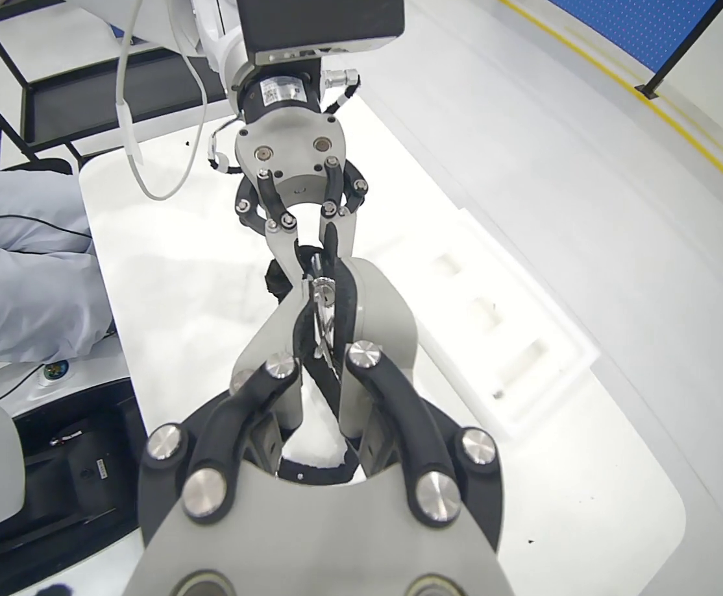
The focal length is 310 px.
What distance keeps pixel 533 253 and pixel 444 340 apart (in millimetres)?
1134

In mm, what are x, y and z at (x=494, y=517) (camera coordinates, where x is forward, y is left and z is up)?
(63, -26, -43)

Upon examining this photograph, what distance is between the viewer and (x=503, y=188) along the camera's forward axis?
4.946ft

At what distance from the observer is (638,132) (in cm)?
190.3

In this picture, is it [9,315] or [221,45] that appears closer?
[221,45]

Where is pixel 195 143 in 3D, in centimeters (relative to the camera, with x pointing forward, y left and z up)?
(54.0, 32.1, 29.6)

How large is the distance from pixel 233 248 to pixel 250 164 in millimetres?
328

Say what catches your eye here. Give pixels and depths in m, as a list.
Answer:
- blue board (609, 9): 2.011 m
- tabletop (142, 242): 0.460 m

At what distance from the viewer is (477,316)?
48.8 centimetres

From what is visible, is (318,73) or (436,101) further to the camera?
(436,101)

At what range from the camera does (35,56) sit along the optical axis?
1.38 meters

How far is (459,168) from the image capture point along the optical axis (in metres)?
1.51

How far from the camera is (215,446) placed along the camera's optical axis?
0.06m

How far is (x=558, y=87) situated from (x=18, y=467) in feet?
9.41

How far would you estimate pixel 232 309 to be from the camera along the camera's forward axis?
0.45 meters

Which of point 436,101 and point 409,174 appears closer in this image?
point 409,174

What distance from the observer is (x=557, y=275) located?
1.35 metres

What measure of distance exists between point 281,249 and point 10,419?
46.8 centimetres
